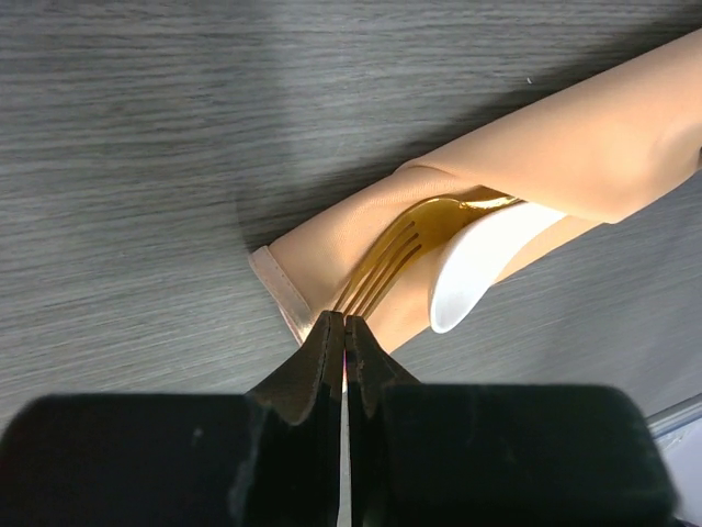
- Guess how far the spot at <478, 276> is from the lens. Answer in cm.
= 17.4
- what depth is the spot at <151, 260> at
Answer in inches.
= 5.5
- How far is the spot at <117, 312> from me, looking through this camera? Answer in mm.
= 147
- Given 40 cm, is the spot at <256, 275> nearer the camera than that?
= Yes
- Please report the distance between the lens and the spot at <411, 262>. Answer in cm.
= 16.4
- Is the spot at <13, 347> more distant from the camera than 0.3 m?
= No
